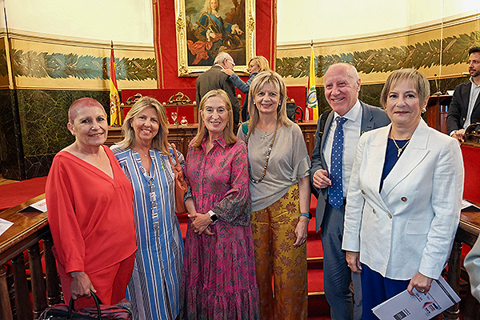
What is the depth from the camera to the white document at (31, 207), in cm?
202.1
